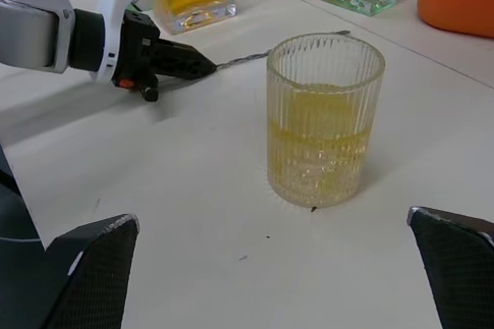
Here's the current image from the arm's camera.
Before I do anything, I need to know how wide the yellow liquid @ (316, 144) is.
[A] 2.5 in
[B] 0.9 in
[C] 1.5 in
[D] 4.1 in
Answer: [A] 2.5 in
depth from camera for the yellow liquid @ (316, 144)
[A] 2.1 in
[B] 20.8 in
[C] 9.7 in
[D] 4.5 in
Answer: [C] 9.7 in
